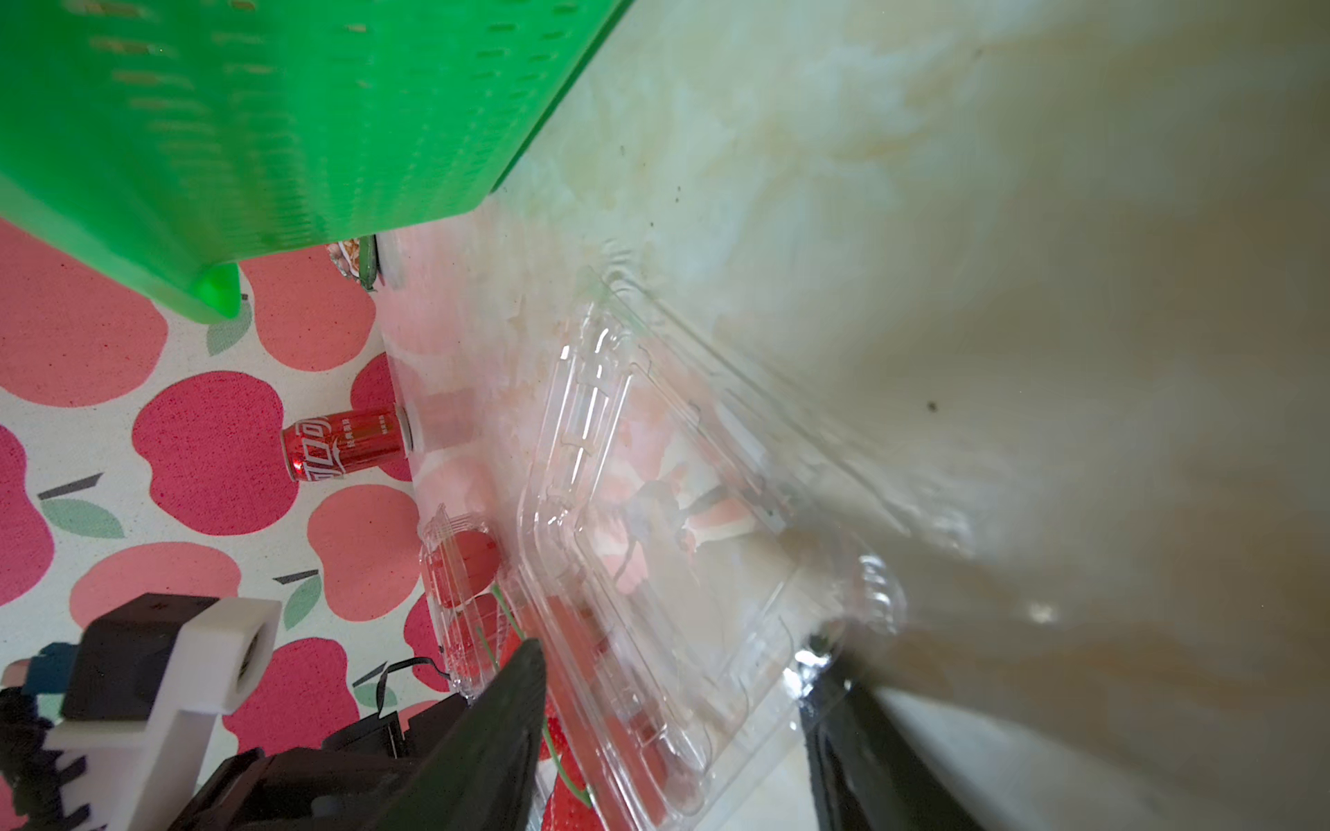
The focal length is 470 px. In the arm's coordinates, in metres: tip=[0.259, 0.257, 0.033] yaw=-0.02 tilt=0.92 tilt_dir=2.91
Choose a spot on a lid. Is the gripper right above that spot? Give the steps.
Lid: pixel (681, 575)
Where the gripper would land: (748, 619)
Gap right in the picture: about -0.025 m
Gap up in the picture: about -0.002 m
Picture right, in the arm's axes = (cos(yaw), sin(yaw)) = (cos(-0.02), sin(-0.02)) = (1.000, -0.020)
Picture up, in the arm's axes = (-sin(yaw), cos(yaw)) = (0.020, 1.000)
Move = gap right * picture right + gap up * picture up = -0.025 * (1.000, -0.020) + (-0.002) * (0.020, 1.000) = (-0.025, -0.002) m
Goal = tip + move = (0.259, 0.257) + (-0.025, -0.002) = (0.234, 0.255) m
Length of the move = sqrt((-0.025)^2 + (-0.002)^2) = 0.025 m
Lined up (within 0.02 m)? 0.025 >= 0.02, so no
